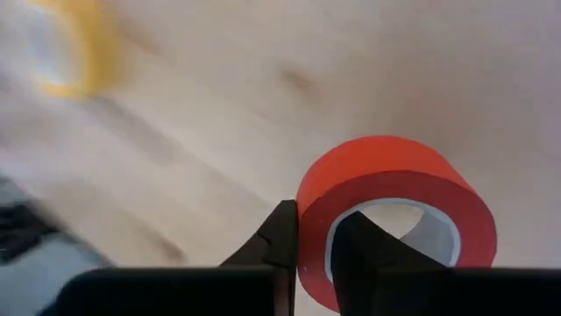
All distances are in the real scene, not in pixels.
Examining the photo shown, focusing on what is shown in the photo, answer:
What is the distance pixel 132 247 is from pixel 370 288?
0.693ft

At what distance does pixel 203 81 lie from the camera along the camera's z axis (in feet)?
0.465

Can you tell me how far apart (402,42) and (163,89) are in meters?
0.119

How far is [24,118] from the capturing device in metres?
0.213

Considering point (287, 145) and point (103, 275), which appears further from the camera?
point (287, 145)

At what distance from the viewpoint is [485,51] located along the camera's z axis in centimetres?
9.6

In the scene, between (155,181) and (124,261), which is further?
(124,261)

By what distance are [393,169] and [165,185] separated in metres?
0.144

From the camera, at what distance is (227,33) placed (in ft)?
0.417

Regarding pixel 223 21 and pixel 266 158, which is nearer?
pixel 223 21

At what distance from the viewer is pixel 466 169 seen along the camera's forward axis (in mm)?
114

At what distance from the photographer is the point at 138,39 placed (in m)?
0.146

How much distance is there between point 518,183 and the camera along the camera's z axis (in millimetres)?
109

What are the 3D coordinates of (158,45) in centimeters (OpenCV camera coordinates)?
(-6.2, -5.8, 14.3)

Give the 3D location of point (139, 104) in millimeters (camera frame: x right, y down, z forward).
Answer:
(-82, -33, 164)

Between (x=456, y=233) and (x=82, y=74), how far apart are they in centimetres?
20.7

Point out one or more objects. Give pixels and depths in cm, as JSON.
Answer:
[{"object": "red tape roll", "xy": [392, 201], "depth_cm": 8.1}]

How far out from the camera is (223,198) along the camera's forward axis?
0.169 meters
